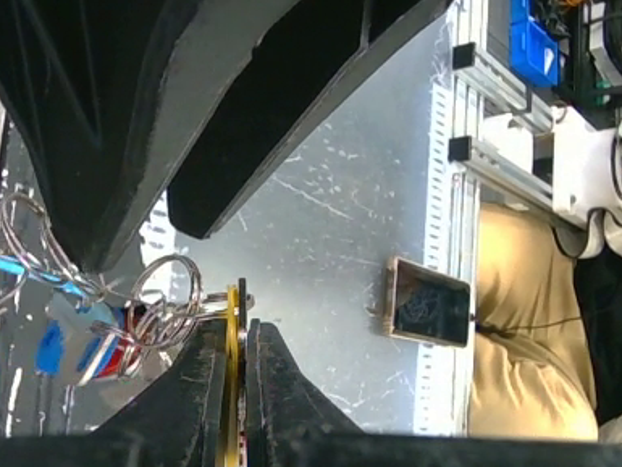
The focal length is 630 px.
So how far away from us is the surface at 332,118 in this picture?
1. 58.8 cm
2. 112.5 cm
1. 58.8 cm
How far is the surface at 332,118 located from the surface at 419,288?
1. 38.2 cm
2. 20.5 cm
2. 20.5 cm
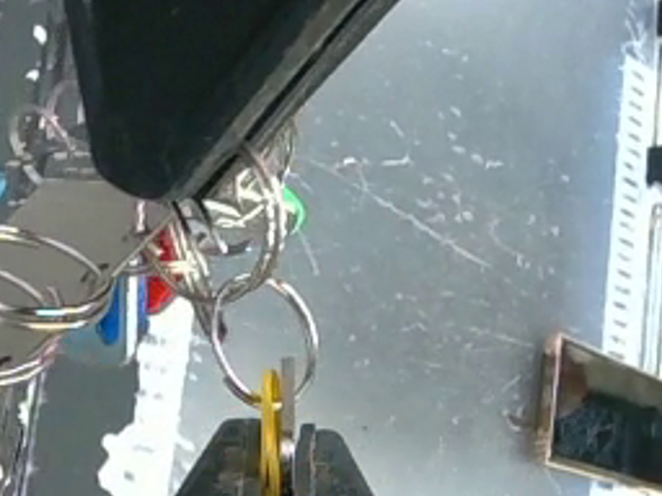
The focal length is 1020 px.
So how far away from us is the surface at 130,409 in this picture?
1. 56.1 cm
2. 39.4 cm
2. 39.4 cm
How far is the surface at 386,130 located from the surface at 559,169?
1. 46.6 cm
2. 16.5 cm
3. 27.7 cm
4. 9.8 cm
2. 16.5 cm
